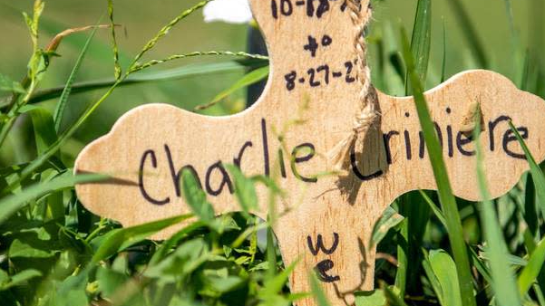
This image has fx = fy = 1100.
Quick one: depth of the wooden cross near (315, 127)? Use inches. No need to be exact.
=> 11
